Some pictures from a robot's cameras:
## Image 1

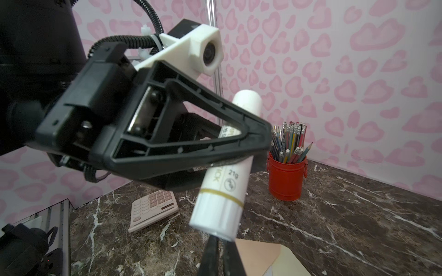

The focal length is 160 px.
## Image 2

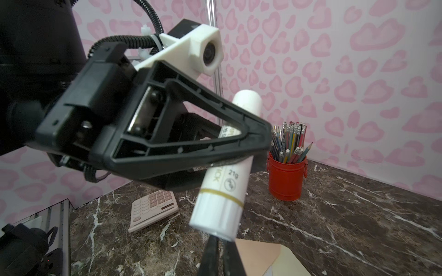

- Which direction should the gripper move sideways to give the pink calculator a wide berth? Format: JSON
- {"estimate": "right"}
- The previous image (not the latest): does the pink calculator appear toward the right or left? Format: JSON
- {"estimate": "left"}
